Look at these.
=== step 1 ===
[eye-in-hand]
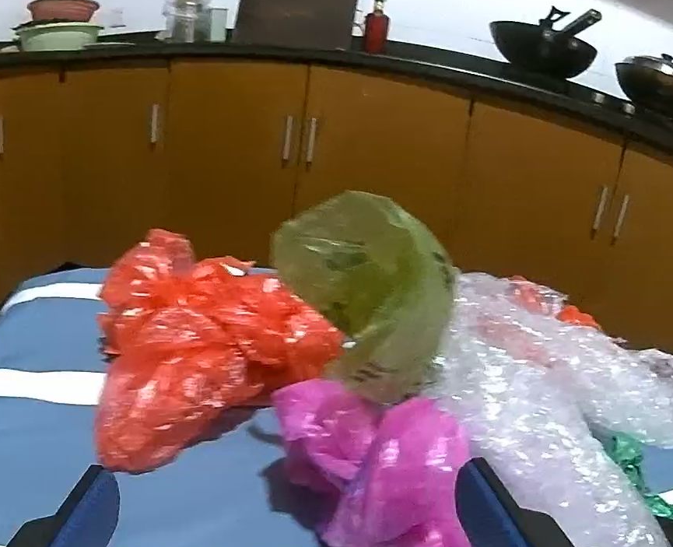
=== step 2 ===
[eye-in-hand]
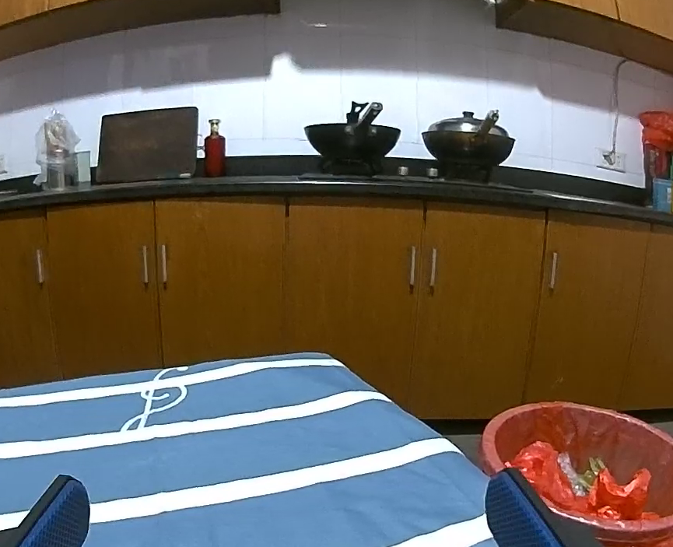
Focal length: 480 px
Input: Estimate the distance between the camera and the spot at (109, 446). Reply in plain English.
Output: 44.1 centimetres, roughly.
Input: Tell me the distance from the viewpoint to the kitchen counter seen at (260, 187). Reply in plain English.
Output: The depth is 129.0 centimetres.
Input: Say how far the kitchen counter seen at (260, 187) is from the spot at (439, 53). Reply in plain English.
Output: Best guess: 104.6 centimetres.
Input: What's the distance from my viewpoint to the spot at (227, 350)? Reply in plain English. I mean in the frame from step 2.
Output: Close to 138.1 centimetres.
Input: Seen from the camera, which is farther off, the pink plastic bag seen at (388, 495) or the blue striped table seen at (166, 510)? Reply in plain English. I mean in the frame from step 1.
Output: The blue striped table is further.
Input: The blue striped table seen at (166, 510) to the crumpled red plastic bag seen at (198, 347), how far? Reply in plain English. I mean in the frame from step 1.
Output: roughly 8.6 centimetres
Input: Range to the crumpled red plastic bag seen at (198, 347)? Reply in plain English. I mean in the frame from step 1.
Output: I'd say 23.9 centimetres.
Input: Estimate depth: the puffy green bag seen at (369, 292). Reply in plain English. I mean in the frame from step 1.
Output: That's 18.6 centimetres.
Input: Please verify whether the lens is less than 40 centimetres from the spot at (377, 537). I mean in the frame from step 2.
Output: Yes
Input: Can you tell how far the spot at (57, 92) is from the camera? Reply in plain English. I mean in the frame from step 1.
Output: 119.1 centimetres.
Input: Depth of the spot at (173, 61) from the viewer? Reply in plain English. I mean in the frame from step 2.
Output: Looks like 176.7 centimetres.
